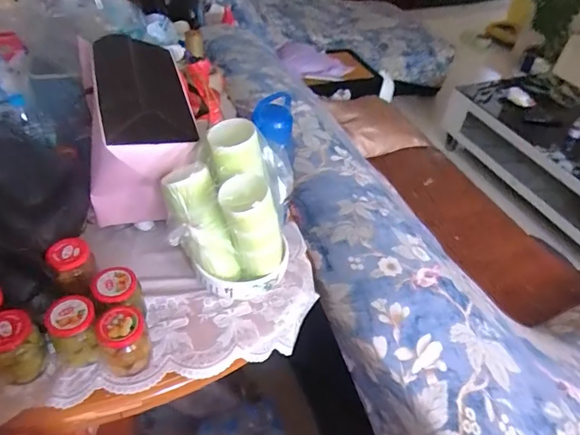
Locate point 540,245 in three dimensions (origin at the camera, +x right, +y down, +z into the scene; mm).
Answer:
(905, 102, 1669)

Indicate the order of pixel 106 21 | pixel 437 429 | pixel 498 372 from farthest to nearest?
pixel 106 21, pixel 498 372, pixel 437 429

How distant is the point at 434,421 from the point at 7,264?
2.540 ft

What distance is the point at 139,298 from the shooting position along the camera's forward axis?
2.491 feet

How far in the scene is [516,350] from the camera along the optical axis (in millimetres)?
912

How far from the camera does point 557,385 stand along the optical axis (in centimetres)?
91.1

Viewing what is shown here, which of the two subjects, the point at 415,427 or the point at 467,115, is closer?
the point at 415,427

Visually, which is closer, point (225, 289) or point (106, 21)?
point (225, 289)

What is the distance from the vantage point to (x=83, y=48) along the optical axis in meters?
0.916

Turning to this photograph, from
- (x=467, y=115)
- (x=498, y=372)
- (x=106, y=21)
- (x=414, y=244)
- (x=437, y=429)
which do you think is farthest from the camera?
(x=467, y=115)

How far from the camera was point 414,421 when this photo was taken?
796 mm

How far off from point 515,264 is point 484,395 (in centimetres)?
96.7

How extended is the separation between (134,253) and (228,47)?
0.887 m

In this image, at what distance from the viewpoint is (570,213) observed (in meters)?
2.127

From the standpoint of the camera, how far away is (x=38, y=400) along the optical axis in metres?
0.705

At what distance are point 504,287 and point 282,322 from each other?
3.380 ft

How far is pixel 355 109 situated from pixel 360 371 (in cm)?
147.3

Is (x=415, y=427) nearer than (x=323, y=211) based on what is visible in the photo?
Yes

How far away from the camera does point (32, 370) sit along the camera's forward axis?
27.35 inches

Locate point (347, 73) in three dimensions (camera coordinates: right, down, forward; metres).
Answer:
(0.292, -0.737, 2.296)

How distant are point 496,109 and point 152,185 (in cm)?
224.6

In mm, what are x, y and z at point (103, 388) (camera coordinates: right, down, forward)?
(-310, 283, 725)

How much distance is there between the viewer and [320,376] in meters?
1.292
